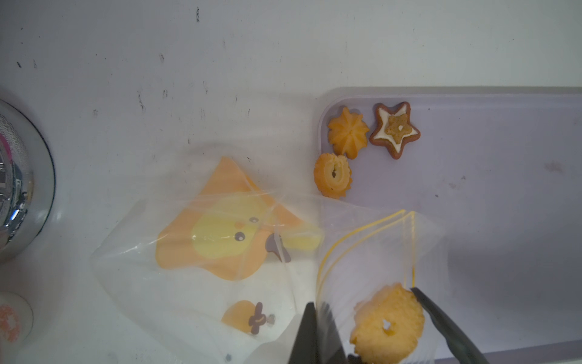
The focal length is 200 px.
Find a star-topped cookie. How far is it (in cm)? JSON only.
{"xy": [395, 132], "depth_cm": 20.4}
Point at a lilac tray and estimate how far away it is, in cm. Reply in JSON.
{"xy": [490, 171], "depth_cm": 22.7}
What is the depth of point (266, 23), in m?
0.212
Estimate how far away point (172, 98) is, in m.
0.203
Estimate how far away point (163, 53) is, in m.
0.203
